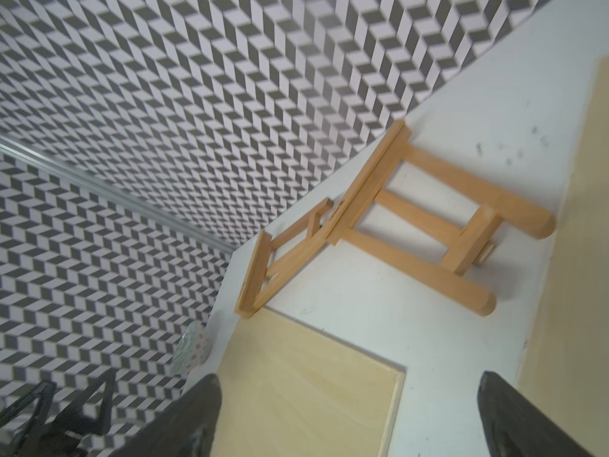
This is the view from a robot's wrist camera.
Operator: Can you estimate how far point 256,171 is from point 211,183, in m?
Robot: About 0.141 m apart.
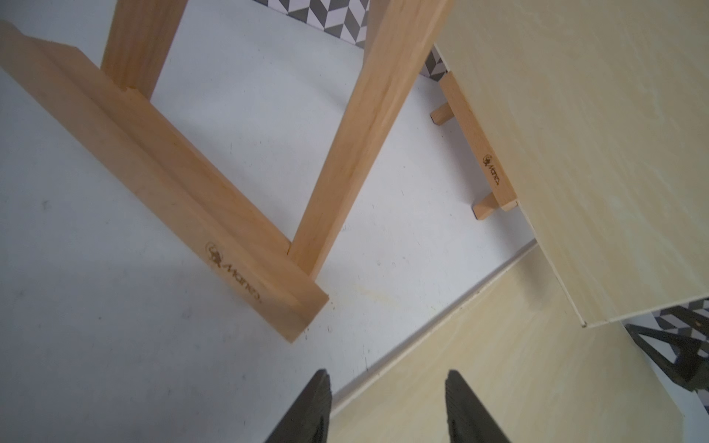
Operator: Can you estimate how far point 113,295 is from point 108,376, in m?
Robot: About 0.038 m apart.
